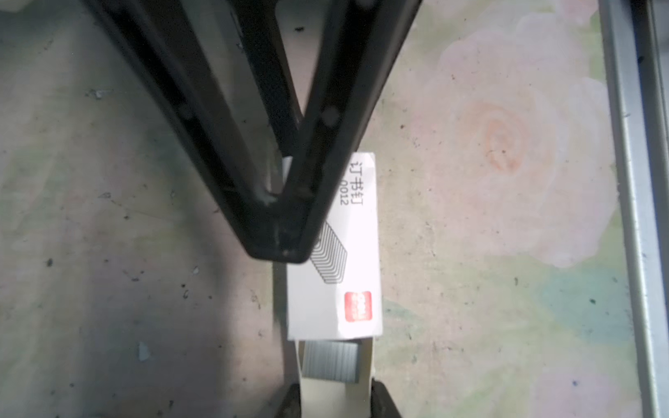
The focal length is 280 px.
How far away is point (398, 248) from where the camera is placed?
0.104 meters

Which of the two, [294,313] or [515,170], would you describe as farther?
[515,170]

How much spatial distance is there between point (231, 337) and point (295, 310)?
32mm

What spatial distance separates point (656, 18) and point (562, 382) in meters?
0.147

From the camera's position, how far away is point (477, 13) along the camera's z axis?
0.123 metres

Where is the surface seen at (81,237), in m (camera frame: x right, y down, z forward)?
(-0.091, 0.010, 0.100)

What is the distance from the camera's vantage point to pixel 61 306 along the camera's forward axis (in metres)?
0.095

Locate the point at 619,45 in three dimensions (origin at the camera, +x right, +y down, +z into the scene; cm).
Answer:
(12.0, -6.4, 12.3)

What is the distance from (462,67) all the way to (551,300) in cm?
9.3

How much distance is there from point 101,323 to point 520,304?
0.505 feet

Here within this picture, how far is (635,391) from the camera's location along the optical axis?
0.100m

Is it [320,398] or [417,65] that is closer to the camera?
[320,398]

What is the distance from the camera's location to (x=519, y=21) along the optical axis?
0.123 metres

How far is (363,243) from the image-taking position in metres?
0.085

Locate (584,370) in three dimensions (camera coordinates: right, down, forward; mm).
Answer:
(95, 58, 100)

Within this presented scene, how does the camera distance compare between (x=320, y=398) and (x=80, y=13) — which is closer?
(x=320, y=398)

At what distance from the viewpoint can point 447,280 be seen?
0.338 ft

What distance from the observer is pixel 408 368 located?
97 mm

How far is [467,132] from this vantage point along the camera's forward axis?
0.373 ft

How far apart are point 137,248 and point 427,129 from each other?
0.386 ft

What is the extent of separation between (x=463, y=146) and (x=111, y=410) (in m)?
0.158
